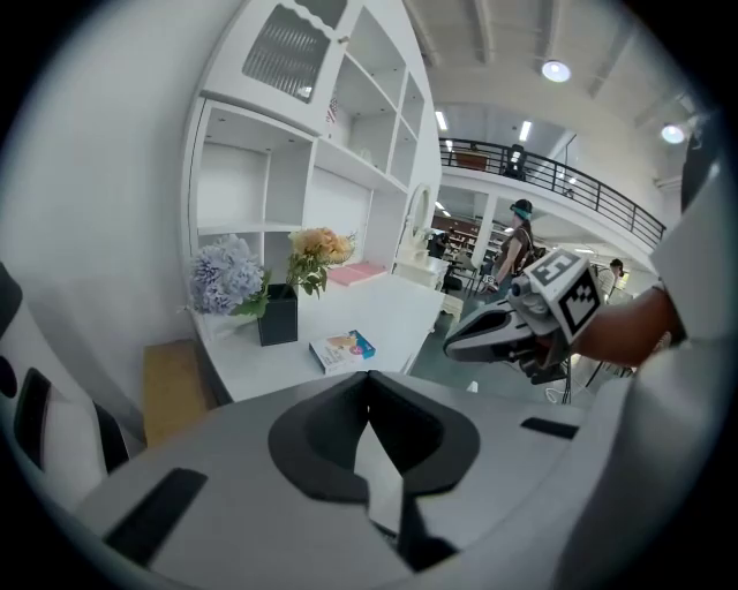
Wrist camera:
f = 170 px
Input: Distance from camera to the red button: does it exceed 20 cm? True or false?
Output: not in the image
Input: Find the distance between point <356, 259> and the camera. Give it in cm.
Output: 114.8 cm
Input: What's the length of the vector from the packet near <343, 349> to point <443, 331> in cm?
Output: 192.2 cm
